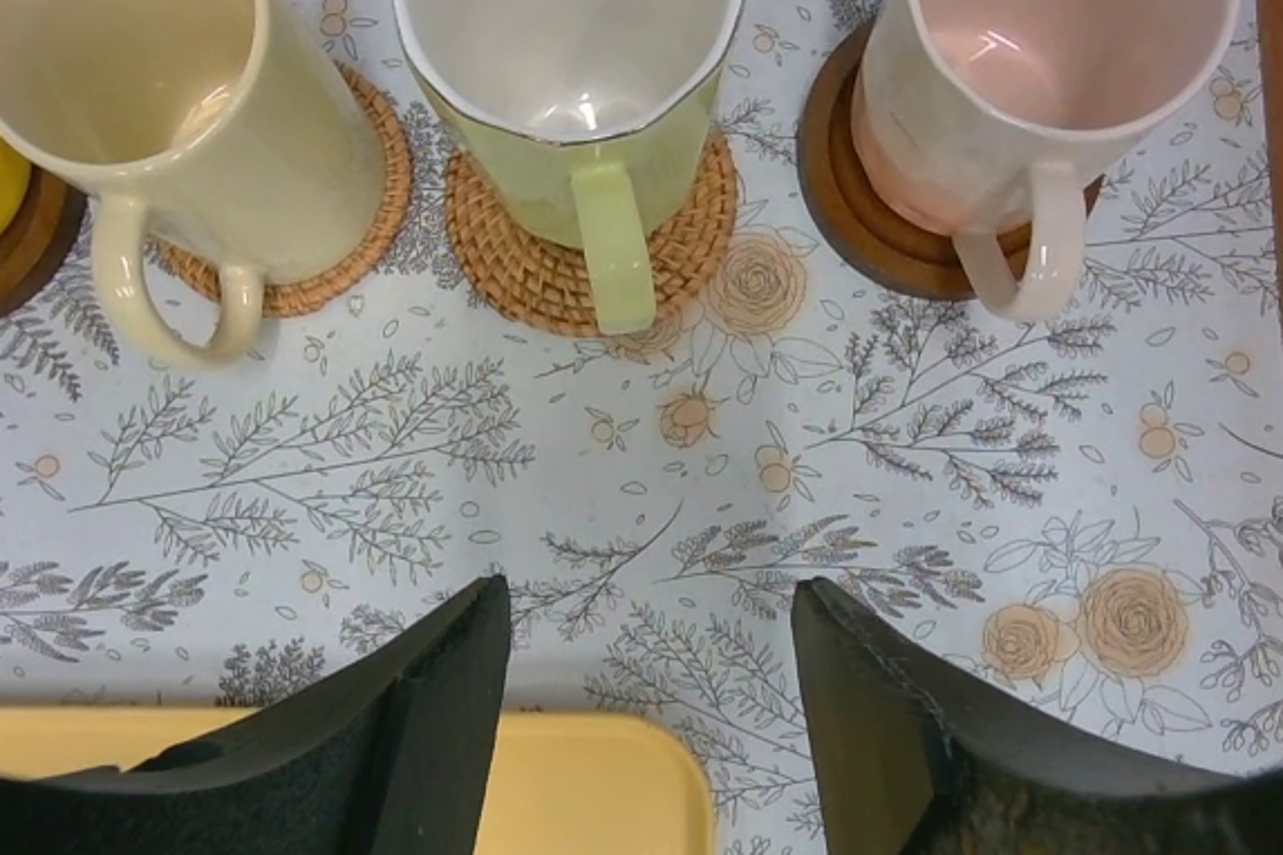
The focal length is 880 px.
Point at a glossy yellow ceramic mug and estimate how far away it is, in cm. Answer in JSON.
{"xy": [151, 72], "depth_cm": 28.1}
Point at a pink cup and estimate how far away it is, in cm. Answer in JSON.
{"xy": [1022, 66], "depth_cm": 30.8}
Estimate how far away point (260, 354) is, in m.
0.318
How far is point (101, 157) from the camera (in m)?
0.265
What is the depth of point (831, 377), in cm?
31.7
